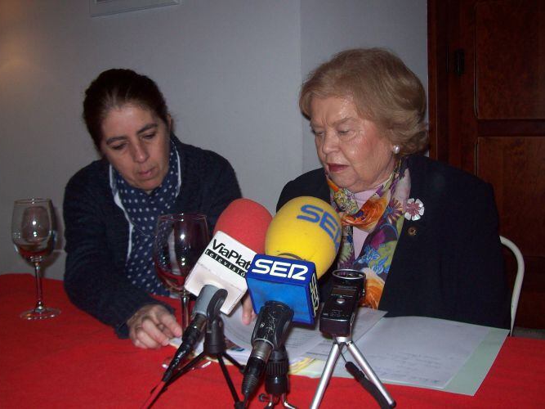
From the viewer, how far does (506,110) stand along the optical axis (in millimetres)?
3330

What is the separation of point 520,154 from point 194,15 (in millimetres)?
2179

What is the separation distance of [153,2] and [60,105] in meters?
0.84

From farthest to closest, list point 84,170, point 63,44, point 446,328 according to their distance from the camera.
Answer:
point 63,44 > point 84,170 > point 446,328

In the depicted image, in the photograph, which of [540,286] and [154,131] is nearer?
[154,131]

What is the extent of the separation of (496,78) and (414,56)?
595 mm

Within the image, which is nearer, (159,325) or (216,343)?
(216,343)

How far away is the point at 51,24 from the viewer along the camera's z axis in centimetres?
293

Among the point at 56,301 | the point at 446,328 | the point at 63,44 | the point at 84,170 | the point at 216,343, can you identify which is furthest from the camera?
the point at 63,44

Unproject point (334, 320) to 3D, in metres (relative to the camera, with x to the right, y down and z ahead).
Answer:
(0.08, 0.15, 0.68)

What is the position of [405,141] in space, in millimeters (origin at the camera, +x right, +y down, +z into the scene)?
(436, -204, 1740)

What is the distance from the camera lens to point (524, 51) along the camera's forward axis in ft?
10.6

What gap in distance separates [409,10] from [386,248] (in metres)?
1.91

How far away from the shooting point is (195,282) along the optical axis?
87 centimetres

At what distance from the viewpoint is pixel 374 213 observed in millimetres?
1747

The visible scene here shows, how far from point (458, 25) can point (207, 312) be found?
3172mm

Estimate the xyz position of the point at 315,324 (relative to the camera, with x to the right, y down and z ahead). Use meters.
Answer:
(0.09, 0.26, 1.15)

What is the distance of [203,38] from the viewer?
245 cm

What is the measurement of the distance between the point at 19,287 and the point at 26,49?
190cm

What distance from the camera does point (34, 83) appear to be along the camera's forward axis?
3.04 metres

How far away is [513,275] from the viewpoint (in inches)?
135

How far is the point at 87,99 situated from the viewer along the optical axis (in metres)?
1.76
